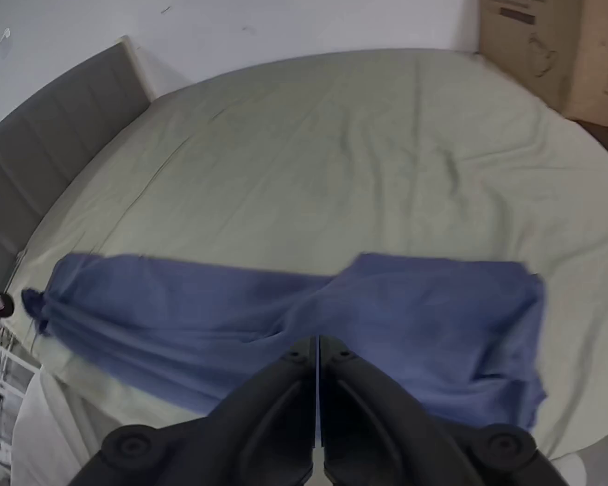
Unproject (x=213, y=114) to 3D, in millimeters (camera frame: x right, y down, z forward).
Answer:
(-246, -342, 624)

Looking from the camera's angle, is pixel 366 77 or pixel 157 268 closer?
pixel 157 268

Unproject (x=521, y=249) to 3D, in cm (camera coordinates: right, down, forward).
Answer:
(23.7, 1.0, 22.3)

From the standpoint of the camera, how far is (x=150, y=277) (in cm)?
30.3

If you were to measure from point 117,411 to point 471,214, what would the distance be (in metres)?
0.46

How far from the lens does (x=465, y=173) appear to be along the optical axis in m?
0.31

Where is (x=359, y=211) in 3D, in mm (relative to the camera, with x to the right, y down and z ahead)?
(65, -37, 305)

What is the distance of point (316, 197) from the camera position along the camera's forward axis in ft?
1.10

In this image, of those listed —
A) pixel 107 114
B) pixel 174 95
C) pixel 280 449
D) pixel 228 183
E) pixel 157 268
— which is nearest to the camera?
pixel 280 449

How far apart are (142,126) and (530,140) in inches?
42.92

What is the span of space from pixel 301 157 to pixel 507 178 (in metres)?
0.31

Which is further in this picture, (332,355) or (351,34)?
(351,34)

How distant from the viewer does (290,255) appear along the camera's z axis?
0.945ft

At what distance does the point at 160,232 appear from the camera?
0.36 m

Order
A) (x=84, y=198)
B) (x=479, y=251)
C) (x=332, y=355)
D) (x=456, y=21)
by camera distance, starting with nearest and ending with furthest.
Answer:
(x=332, y=355) → (x=479, y=251) → (x=84, y=198) → (x=456, y=21)

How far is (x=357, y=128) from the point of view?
423 mm

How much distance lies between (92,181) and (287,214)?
0.66 m

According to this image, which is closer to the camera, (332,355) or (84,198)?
(332,355)

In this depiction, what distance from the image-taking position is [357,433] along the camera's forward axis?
2.50 inches

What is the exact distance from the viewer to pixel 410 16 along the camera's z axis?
69.8 cm

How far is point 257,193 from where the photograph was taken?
36.7 centimetres

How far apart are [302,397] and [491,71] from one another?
968 mm

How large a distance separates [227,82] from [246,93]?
0.816ft
